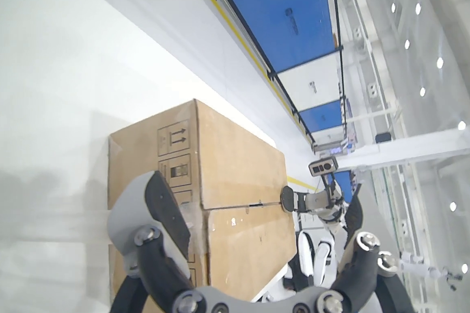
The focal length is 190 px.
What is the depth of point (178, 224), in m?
0.099
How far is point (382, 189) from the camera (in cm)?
627.9
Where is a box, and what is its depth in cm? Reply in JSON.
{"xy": [227, 178], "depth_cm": 24.1}
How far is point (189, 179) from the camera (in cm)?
19.7
